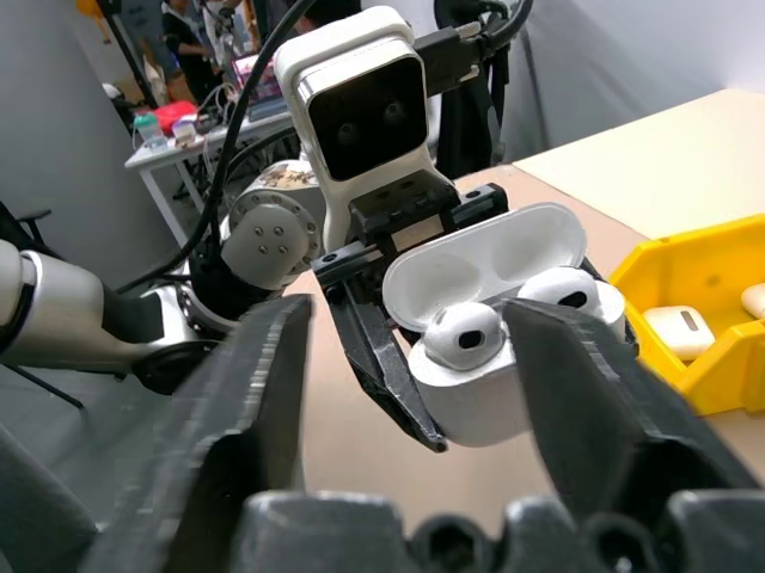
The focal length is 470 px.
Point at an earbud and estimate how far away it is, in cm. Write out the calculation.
Position in the image: (466, 334)
Edges: (426, 355), (500, 318)
Span in pixels = sqrt((500 - 426)**2 + (355 - 318)**2) = 83 px
Real span ~ 2.0 cm
Depth = focal length * real span / span in pixels = 470 * 2.0 / 83 = 11.3 cm
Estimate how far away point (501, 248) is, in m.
0.129
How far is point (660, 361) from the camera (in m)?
0.305
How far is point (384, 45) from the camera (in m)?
0.151
